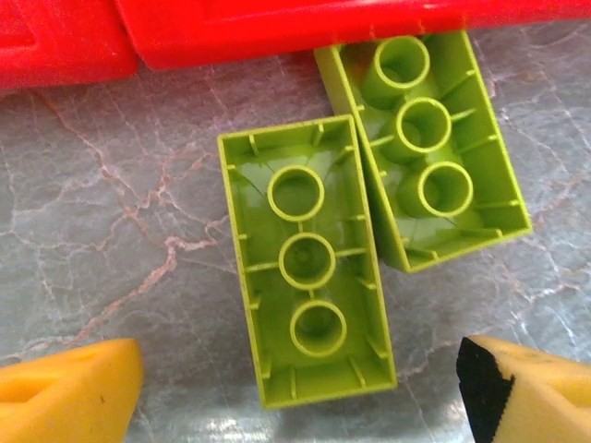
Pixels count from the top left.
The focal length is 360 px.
In the image, the sideways direction toward the longer green lego at x=446, y=200 for the gripper is right.
Moving the red tray at x=175, y=32 over to the longer green lego at x=446, y=200 requires a horizontal shift in the frame to the right.
